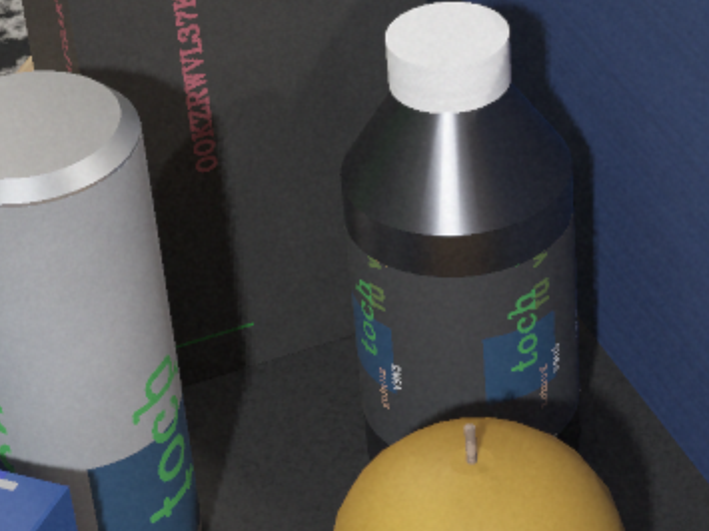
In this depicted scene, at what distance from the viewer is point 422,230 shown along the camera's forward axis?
623mm

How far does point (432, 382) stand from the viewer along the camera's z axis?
0.650 m

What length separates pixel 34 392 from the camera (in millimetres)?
607

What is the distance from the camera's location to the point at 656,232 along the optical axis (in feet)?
2.167

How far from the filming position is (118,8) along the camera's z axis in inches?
25.53

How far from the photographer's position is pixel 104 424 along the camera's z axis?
0.615m
